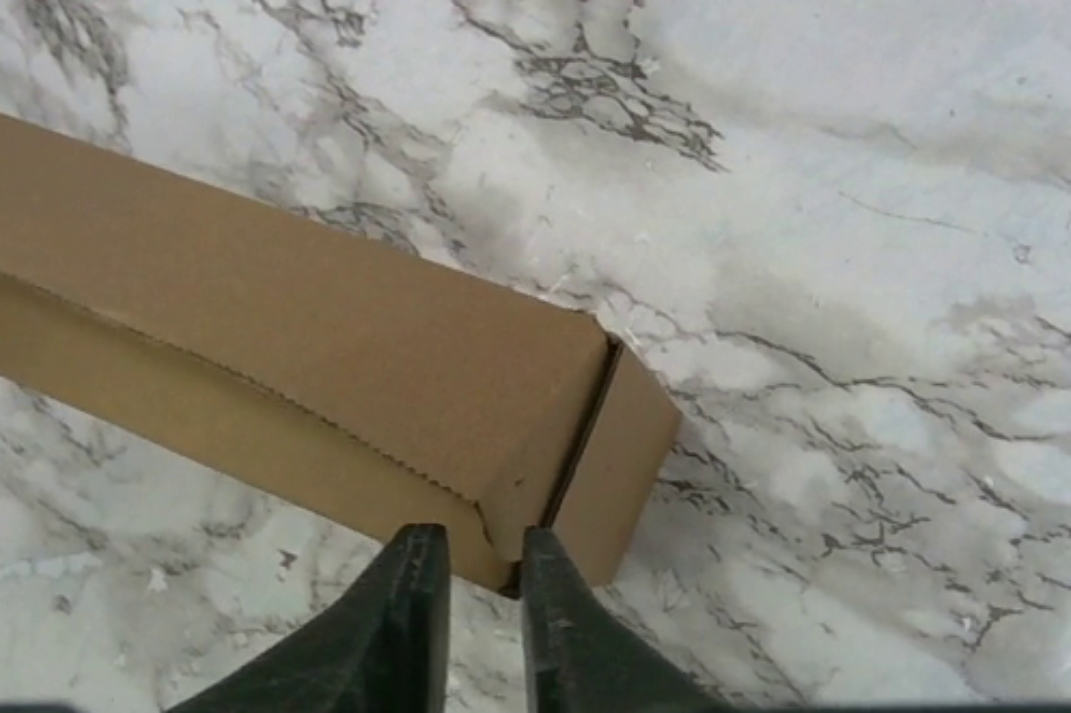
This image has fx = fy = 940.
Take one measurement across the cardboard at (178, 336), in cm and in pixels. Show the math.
Actual size: about 5.2 cm
Endpoints: (138, 432), (239, 196)
Size in the image = sqrt((239 - 138)^2 + (432 - 196)^2) = 257 px
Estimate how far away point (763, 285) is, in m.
0.251
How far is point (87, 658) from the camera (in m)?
0.298
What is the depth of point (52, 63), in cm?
33.0
